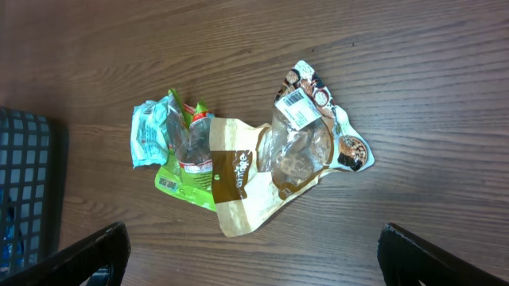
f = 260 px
(1) If I wanted my jaws lined up with the white printed label at [296, 106], how far would I slide sideways? Report lengths in millimetres.
Solution: Estimate: 52 mm to the right.
(2) how much left or right till im lined up with the green snack bag at [184, 175]
Report lengths in millimetres.
Solution: From here, 102 mm to the left.
(3) Distance the end effector must still advance to draw even with the green snack bag at [184, 175]? Report lengths in millimetres.
Solution: Estimated 256 mm.
(4) would 400 mm of forward travel leave the gripper short of the white printed label at [296, 106]
Solution: No.
